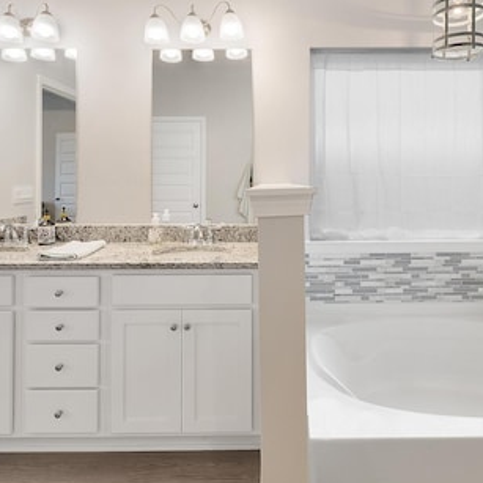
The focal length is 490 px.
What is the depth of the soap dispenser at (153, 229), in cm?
268.4
